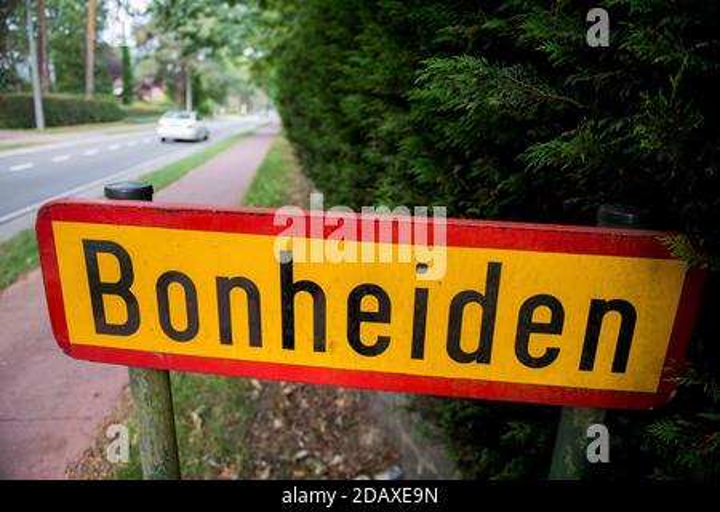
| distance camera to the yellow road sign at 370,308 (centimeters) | 95 |
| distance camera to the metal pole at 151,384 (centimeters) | 105 |
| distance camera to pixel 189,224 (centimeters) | 93 |
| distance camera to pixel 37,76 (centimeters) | 114 |
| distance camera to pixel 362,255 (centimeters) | 92 |
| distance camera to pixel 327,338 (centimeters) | 96 |
